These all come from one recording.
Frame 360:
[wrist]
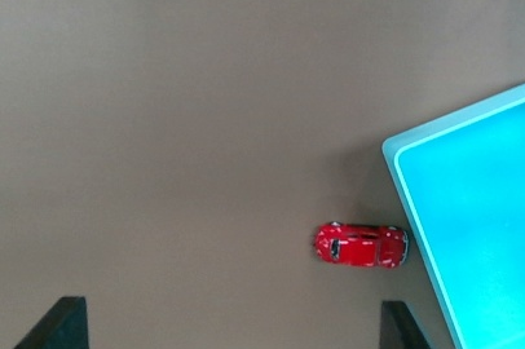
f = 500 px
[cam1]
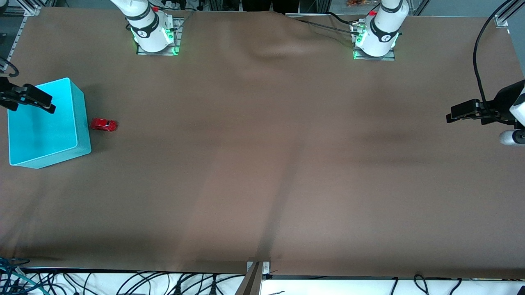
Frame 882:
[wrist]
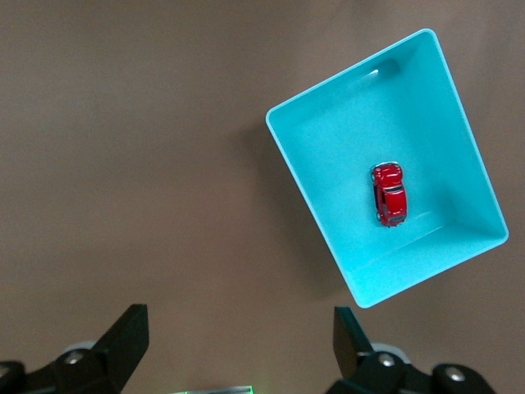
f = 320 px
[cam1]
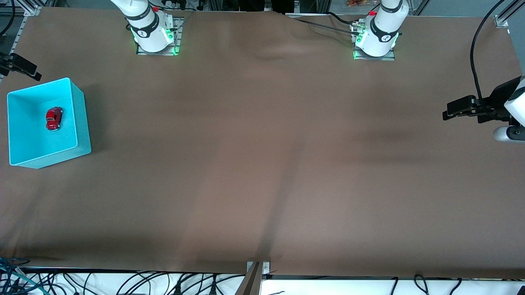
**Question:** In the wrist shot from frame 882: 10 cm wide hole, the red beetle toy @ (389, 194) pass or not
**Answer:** Yep.

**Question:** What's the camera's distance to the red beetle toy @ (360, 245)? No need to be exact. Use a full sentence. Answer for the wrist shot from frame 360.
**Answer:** The red beetle toy @ (360, 245) is at a depth of 57 cm.

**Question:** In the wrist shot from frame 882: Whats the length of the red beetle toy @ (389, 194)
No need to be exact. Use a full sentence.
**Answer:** End to end, the red beetle toy @ (389, 194) spans about 11 cm.

